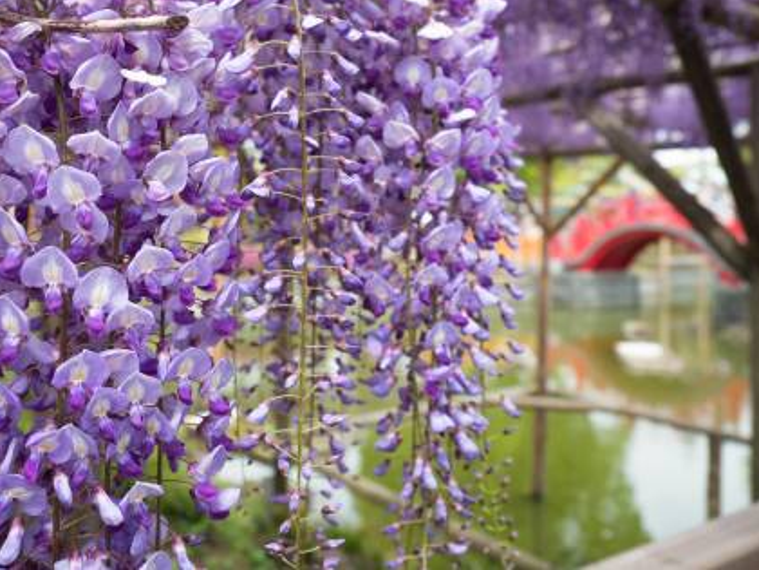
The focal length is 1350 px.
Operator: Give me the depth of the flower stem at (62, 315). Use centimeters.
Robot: The depth is 42.5 centimeters.
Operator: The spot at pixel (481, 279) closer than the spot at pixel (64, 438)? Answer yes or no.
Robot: No
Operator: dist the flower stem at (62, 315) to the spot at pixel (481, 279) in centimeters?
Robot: About 17.1 centimeters.
